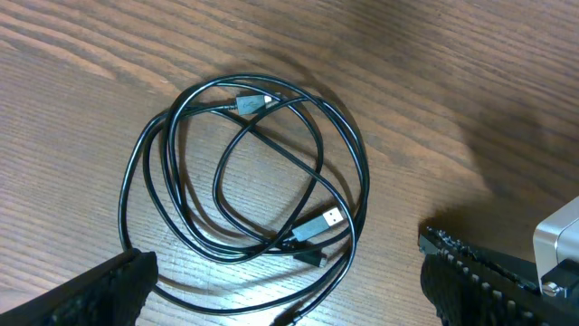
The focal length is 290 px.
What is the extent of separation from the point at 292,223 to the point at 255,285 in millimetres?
62

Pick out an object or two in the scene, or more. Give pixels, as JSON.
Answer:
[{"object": "coiled black cable", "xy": [311, 229]}]

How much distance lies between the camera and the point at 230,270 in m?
0.24

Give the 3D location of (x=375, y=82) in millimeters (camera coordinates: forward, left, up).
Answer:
(228, -65, 62)

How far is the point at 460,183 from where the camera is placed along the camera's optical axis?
23.6 centimetres

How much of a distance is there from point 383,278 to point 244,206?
5.03 inches

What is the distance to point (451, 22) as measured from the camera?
226 mm

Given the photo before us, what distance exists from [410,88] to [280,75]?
10.2cm

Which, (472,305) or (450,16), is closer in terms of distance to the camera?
(472,305)

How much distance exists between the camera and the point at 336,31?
224 millimetres

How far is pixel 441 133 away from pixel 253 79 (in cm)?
15.3

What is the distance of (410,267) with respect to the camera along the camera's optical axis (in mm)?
240

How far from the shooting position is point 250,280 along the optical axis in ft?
0.78

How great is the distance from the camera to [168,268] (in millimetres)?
234

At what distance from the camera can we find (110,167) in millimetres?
227

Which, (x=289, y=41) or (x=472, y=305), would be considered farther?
(x=289, y=41)

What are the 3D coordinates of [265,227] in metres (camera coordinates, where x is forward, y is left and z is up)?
(0.234, 0.021, -0.051)
